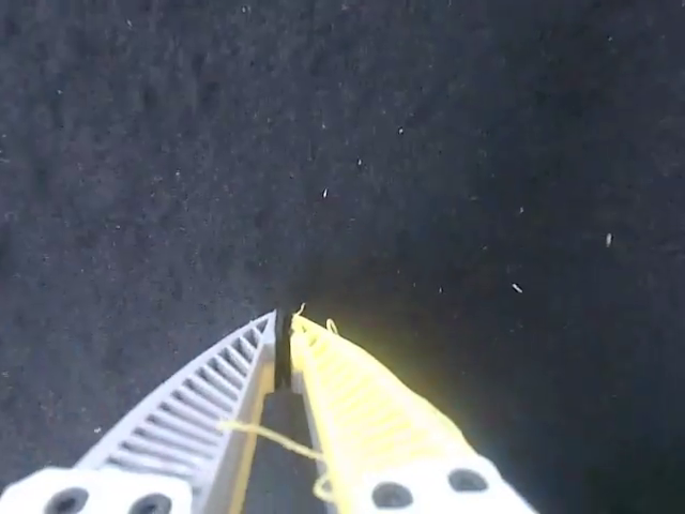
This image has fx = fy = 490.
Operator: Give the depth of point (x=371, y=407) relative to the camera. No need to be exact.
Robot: About 9 cm.
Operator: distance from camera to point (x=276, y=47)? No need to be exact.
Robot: About 14 cm.
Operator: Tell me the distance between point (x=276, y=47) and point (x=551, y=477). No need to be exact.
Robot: About 14 cm.
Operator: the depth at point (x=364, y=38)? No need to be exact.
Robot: About 14 cm.
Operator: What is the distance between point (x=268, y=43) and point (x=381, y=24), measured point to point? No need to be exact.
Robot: About 3 cm.
